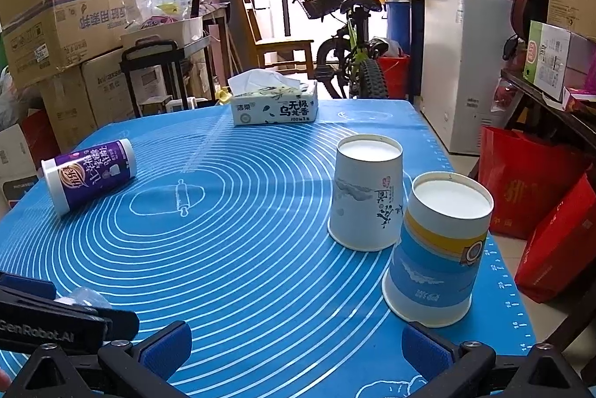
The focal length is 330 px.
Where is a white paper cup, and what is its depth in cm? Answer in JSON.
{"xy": [367, 188], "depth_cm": 24.1}
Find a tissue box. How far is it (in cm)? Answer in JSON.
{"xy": [276, 104], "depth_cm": 48.4}
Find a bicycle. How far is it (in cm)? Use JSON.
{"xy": [369, 80], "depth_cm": 69.0}
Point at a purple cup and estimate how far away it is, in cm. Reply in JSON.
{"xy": [78, 176], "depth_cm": 33.3}
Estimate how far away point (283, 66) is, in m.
2.105
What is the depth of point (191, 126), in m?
0.542
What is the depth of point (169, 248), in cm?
29.4
